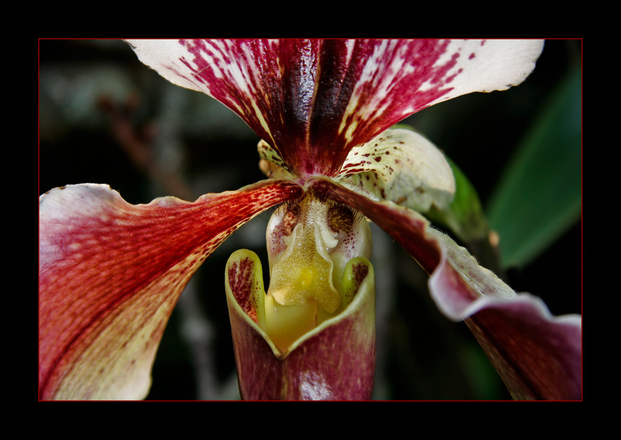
(1) The maroon striped petal at x=333, y=85 and the green leaf at x=541, y=179: distance? Give it in mm. Return JSON.
Solution: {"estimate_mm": 68}
(2) If you measured from the camera, would the green leaf at x=541, y=179 or the maroon striped petal at x=333, y=85 be closer? Return JSON.
Solution: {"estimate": "maroon striped petal"}
(3) how far the spot at x=445, y=355 from the spot at x=382, y=283
Give it in mm. Return JSON.
Solution: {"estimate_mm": 28}
(4) Compute the depth of the spot at x=382, y=283 in camera coordinates. Give it in mm. Return JSON.
Solution: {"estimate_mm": 177}
(5) Looking at this photo, what's the depth of the spot at x=527, y=54? Give it in mm. Return JSON.
Solution: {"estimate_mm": 84}
(6) What depth would a depth sensor at the camera report for the spot at x=445, y=355? Give it in mm. Return JSON.
Solution: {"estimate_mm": 179}
(7) Estimate the distance that separates the spot at x=169, y=121 and the spot at x=527, y=54. Give it in mm. Return JSON.
Solution: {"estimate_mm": 130}
